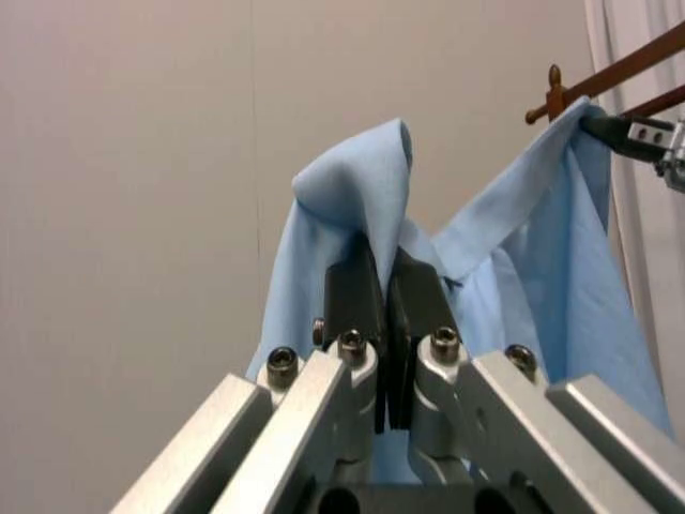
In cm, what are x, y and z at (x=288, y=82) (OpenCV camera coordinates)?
(-11.0, -28.3, 74.2)

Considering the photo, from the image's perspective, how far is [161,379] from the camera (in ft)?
1.99

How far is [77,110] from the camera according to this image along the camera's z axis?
592 mm

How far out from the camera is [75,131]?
58.8 centimetres

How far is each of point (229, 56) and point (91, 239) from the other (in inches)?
14.39

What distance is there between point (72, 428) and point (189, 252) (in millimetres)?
276

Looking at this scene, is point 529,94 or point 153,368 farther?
point 529,94

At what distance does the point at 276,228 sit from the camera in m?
0.70

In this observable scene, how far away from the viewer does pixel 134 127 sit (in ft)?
2.04

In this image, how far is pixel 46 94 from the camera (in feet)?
1.89

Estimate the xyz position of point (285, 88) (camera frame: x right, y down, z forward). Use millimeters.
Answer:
(-116, -273, 738)

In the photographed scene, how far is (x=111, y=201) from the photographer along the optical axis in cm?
59.9

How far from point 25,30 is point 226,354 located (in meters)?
0.53

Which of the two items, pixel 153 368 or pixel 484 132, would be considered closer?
pixel 153 368

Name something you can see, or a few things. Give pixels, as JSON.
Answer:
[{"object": "cloth", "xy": [364, 182]}]

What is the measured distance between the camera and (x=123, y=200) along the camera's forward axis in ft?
1.99

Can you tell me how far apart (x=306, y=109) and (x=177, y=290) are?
382 mm
